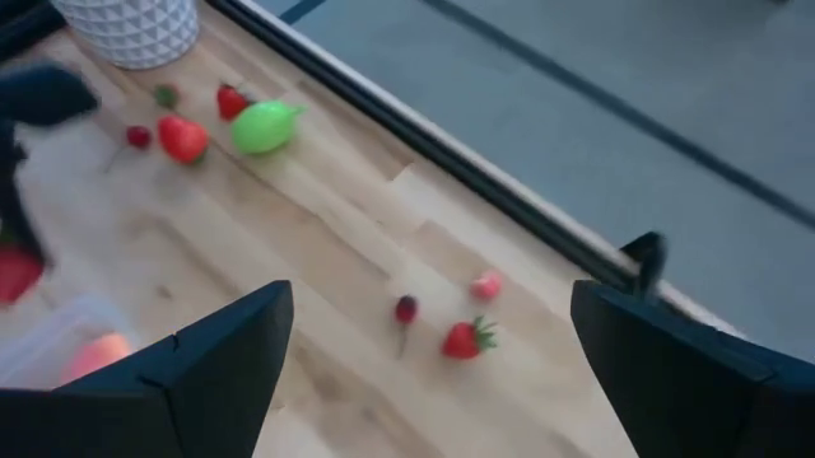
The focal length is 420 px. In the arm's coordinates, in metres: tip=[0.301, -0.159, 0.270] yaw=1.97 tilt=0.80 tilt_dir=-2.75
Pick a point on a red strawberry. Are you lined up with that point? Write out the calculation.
Red strawberry: pixel (467, 341)
Spot straight below the gripper: (414, 385)
Gap right in the image: about 0.046 m
Gap up in the image: about 0.034 m
Image right, in the arm's axes = (cos(yaw), sin(yaw)) = (cos(1.97), sin(1.97)) = (-0.389, 0.921)
Image up, in the arm's axes = (-sin(yaw), cos(yaw)) = (-0.921, -0.389)
Move = gap right * image right + gap up * image up = 0.046 * (-0.389, 0.921) + 0.034 * (-0.921, -0.389) = (-0.049, 0.029) m
Target = tip + move = (0.301, -0.159) + (-0.049, 0.029) = (0.252, -0.130) m
Length of the move = sqrt((-0.049)^2 + 0.029^2) = 0.057 m
Lined up (within 0.02 m)? 0.057 >= 0.02, so no
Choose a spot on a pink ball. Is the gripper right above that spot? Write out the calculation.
Pink ball: pixel (485, 288)
Spot straight below the gripper: (414, 385)
Gap right in the image: about 0.065 m
Gap up in the image: about 0.083 m
Image right, in the arm's axes = (cos(yaw), sin(yaw)) = (cos(1.97), sin(1.97)) = (-0.389, 0.921)
Image up, in the arm's axes = (-sin(yaw), cos(yaw)) = (-0.921, -0.389)
Move = gap right * image right + gap up * image up = 0.065 * (-0.389, 0.921) + 0.083 * (-0.921, -0.389) = (-0.102, 0.028) m
Target = tip + move = (0.301, -0.159) + (-0.102, 0.028) = (0.199, -0.131) m
Length of the move = sqrt((-0.102)^2 + 0.028^2) = 0.106 m
Lined up (within 0.02 m)? 0.106 >= 0.02, so no
